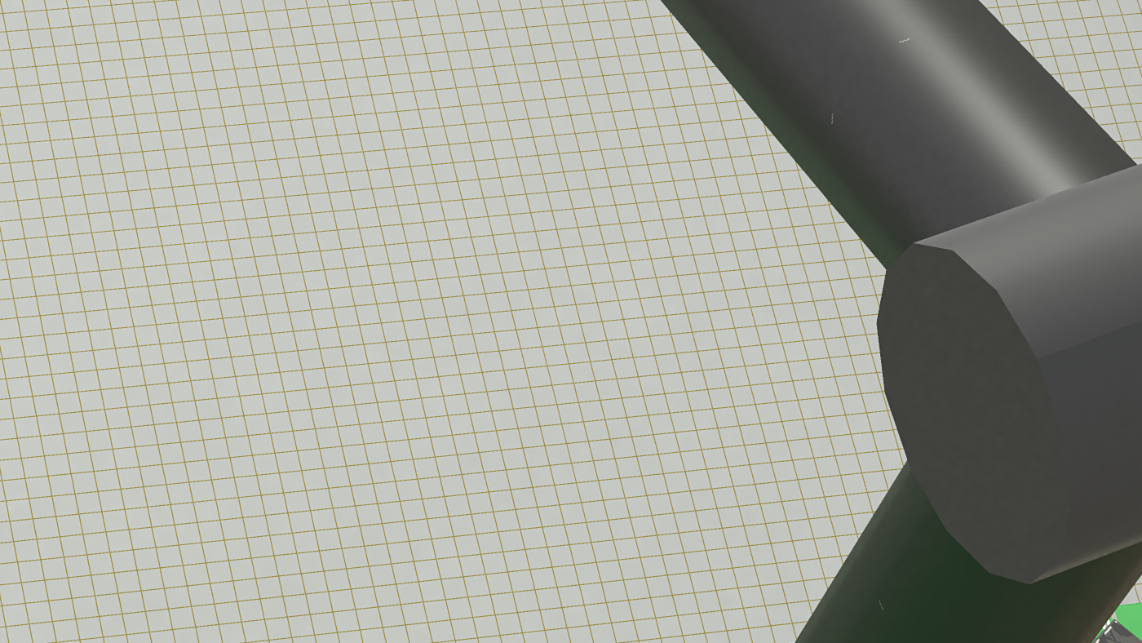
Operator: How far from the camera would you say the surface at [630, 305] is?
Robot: Approximately 2.74 m
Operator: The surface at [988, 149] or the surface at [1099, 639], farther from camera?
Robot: The surface at [1099, 639]
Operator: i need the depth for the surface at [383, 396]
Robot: Approximately 2.68 m
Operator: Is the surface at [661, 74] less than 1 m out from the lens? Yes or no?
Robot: No
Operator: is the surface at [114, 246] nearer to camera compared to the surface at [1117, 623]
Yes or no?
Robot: No
